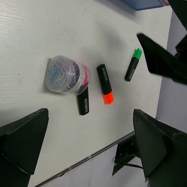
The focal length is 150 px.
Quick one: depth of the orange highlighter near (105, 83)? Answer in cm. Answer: Depth: 37.3cm.
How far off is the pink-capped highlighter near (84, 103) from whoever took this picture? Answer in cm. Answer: Depth: 33.0cm.
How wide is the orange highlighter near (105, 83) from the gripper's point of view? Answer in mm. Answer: 25mm
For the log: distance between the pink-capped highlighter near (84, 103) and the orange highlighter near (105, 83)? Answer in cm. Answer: About 8.0cm, straight-line.
